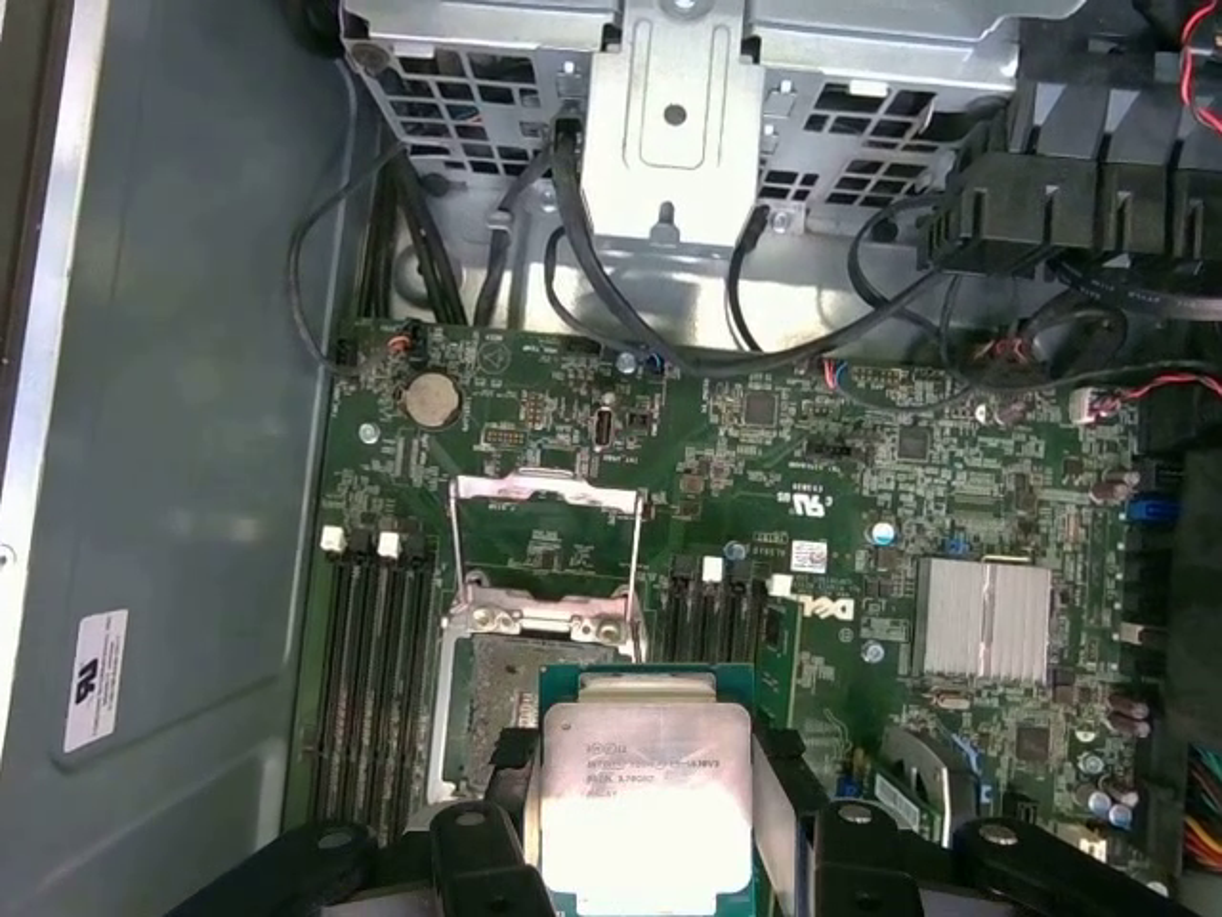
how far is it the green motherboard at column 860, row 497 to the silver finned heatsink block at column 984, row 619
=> 6.0 centimetres.
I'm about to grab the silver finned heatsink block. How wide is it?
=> 4.6 centimetres.
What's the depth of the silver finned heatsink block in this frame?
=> 26.8 centimetres.
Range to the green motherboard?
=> 28.2 centimetres.
